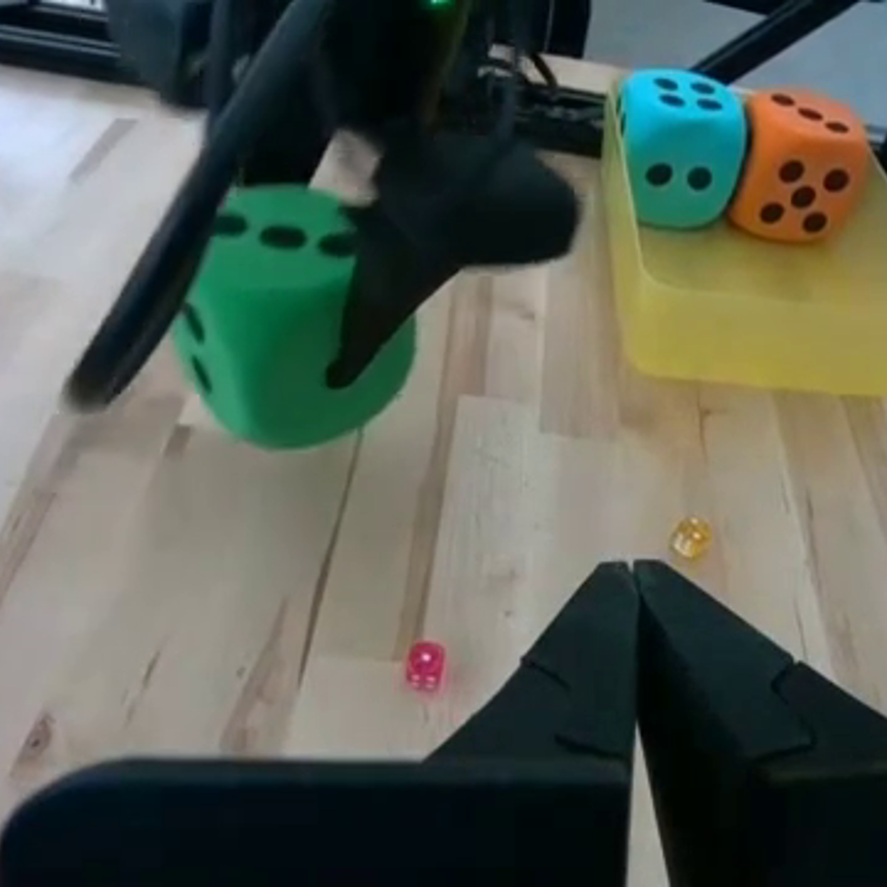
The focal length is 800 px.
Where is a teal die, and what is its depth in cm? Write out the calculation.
Pixel: (683, 114)
Edges: (683, 72), (683, 227)
Apparent size = 227 - 72 = 155 px
True size: about 10.6 cm
Distance from the camera = focal length * true size / apparent size = 800 * 10.6 / 155 = 54.7 cm
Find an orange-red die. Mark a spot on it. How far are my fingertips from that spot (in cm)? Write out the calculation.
Where the fingertips would meet: pixel (635, 590), depth: about 11.0 cm
Orange-red die: pixel (809, 161), depth: about 52.8 cm
Forward = object depth - fingertip depth = 52.8 - 11.0 = 41.8 cm
Right of the fingertips: about 15.5 cm
Down from the fingertips: about -21.2 cm
Straight-line distance = sqrt(forward^2 + right^2 + down^2) = sqrt(41.8^2 + 15.5^2 + (-21.2)^2) = 49.4 cm
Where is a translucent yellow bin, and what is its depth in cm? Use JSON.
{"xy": [747, 311], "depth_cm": 42.1}
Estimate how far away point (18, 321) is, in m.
0.408
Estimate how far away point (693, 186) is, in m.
0.540
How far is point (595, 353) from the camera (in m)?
0.466
